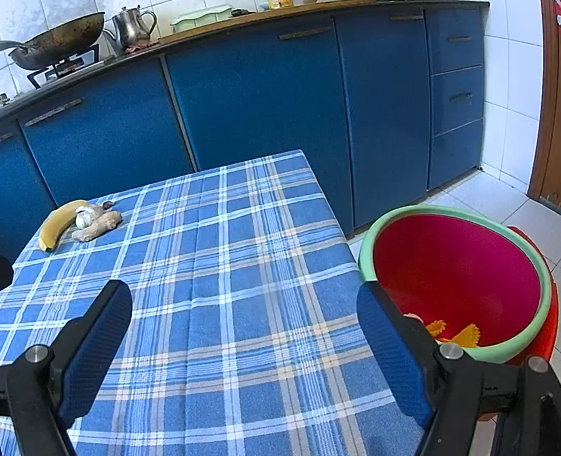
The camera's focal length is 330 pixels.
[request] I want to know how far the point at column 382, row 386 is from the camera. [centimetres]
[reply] 24.0 centimeters.
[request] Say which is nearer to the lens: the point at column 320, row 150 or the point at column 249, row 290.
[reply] The point at column 249, row 290.
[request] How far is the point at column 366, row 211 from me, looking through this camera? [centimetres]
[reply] 117.1 centimeters.
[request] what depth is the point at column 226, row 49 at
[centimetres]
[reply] 69.7 centimeters.
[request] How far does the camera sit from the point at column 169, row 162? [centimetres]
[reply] 78.5 centimeters.
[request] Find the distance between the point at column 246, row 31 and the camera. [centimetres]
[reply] 69.2 centimeters.
